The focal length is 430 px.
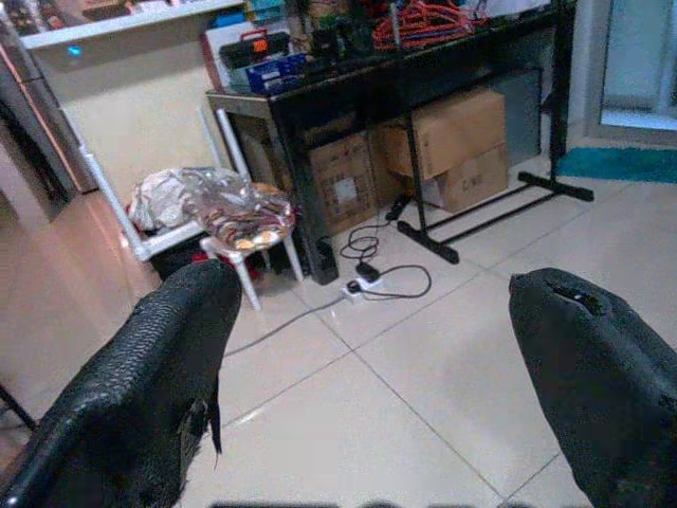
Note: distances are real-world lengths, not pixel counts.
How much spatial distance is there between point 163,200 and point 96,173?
237 mm

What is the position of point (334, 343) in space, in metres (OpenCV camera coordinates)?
(-0.027, 0.262, 1.260)

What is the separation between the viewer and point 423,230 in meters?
1.582

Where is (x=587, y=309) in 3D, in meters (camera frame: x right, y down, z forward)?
(0.043, 0.010, 0.075)

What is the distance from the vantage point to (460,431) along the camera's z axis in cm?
96.2

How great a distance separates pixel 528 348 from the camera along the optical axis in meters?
0.093

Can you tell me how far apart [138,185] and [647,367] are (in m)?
1.721

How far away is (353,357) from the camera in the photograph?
3.943ft

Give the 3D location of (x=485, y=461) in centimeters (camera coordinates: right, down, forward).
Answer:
(29.4, 43.5, 89.7)

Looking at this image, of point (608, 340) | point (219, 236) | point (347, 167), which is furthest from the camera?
point (347, 167)

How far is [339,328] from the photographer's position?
1313 millimetres

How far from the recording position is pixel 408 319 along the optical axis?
1282 mm

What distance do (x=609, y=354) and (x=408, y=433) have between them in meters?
1.002

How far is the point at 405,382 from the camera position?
1094 mm

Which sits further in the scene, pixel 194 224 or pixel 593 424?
pixel 194 224

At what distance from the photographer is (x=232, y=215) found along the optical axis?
4.315 ft

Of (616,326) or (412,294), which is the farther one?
(412,294)

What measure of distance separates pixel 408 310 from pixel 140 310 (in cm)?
126.7

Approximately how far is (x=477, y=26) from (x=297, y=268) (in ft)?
3.562

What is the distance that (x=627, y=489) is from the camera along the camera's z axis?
6.7 cm

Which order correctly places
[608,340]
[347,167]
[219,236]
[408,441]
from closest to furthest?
[608,340] < [408,441] < [219,236] < [347,167]

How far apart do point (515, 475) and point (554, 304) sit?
0.944 metres

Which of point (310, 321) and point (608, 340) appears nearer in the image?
point (608, 340)
